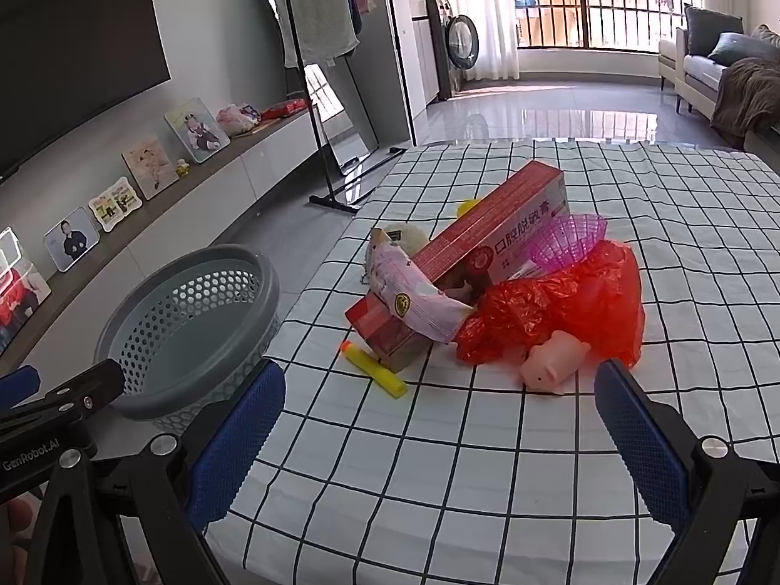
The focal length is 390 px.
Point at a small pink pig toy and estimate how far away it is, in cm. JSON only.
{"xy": [553, 368], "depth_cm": 23.9}
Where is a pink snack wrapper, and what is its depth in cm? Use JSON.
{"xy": [412, 293], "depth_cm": 24.2}
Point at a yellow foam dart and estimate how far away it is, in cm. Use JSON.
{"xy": [375, 371], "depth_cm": 28.3}
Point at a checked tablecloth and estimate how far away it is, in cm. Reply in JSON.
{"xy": [500, 496], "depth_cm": 20.0}
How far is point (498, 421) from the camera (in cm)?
24.6
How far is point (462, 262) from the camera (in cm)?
28.2
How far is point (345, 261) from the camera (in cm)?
42.0
